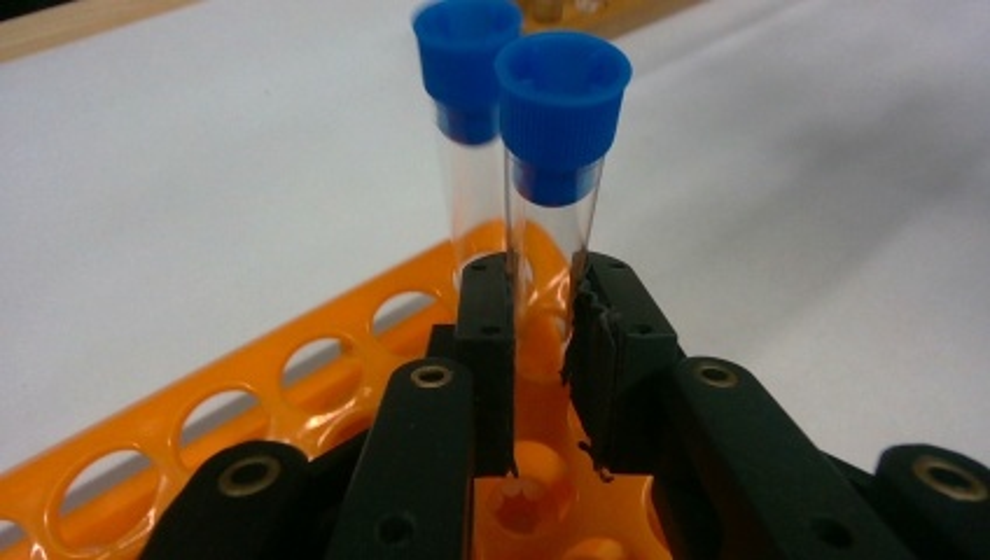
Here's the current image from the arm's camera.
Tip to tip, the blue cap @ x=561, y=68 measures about 0.02 m.
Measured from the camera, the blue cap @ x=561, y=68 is 0.06 m away.
